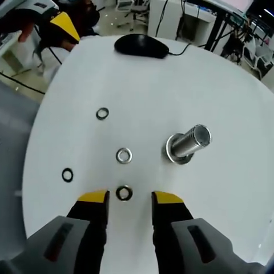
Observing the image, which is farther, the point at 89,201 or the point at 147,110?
the point at 147,110

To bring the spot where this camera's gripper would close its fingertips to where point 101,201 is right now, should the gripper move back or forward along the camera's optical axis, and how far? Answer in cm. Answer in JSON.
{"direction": "back", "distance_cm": 4.4}

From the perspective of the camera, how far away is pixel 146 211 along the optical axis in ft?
0.41

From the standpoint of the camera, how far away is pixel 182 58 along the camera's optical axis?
21.0 centimetres

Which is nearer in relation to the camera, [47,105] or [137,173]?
[137,173]

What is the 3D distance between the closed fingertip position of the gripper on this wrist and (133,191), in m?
0.009

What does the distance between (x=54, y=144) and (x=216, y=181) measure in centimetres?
23.9

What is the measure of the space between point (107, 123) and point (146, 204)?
4.48 inches

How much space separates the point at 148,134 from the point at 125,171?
54 millimetres

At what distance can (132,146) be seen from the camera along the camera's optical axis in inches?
5.84

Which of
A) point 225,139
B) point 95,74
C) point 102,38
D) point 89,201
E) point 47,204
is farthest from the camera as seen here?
point 102,38

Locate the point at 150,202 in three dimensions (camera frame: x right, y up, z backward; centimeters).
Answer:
(1.8, -7.7, -12.8)

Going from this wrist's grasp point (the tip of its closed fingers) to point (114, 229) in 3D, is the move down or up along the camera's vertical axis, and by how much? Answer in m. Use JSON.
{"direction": "down", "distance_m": 0.048}

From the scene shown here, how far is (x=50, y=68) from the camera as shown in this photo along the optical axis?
22.71 inches

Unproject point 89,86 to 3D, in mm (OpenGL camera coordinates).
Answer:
(-76, 85, -176)

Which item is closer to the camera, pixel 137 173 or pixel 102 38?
pixel 137 173

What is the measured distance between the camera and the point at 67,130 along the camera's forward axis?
0.497 feet

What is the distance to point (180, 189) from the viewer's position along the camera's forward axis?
0.13 metres

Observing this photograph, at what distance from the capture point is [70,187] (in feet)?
0.42

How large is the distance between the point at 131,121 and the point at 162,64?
0.14 meters

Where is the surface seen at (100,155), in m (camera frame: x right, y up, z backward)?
(-0.045, -0.024, -0.143)

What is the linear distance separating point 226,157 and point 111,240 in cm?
19.9

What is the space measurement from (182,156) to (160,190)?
4.8 centimetres

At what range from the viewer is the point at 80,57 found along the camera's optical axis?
204 millimetres

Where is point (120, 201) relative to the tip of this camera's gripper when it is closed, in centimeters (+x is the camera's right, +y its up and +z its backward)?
(-1.0, -1.2, -0.3)

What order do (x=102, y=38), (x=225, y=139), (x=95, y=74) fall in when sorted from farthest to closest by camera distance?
(x=102, y=38) > (x=95, y=74) > (x=225, y=139)

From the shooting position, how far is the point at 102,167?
139mm
